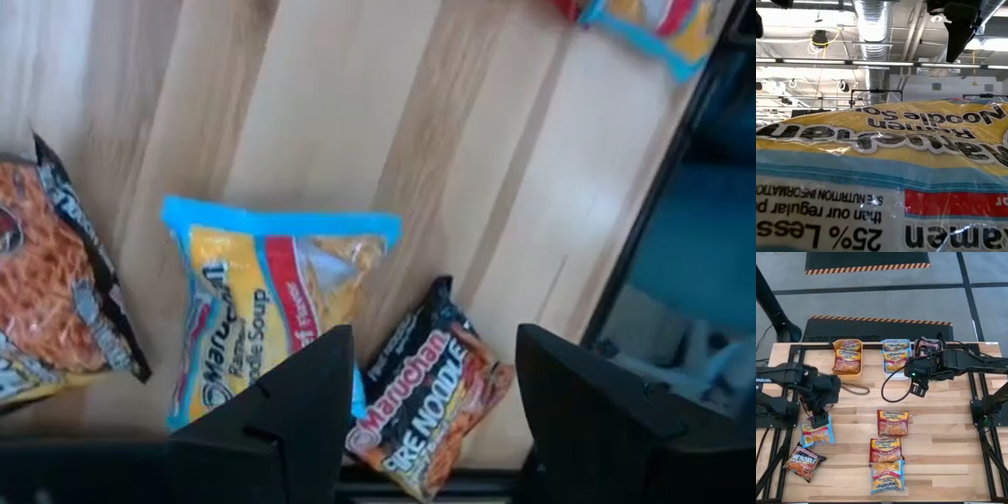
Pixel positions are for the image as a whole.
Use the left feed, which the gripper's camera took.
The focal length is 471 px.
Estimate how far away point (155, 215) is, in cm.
25.2
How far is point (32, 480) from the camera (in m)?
0.04
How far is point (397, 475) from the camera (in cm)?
31.7
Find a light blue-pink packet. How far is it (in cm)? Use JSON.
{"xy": [262, 313], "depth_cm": 24.9}
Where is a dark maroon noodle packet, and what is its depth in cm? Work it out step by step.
Location: (423, 403)
Opposite edges: (375, 470), (473, 326)
Apparent span = sqrt((473 - 375)^2 + (470 - 326)^2) = 174 px
Physical span: about 11.6 cm
Depth = focal length * physical span / apparent span = 471 * 11.6 / 174 = 31.4 cm
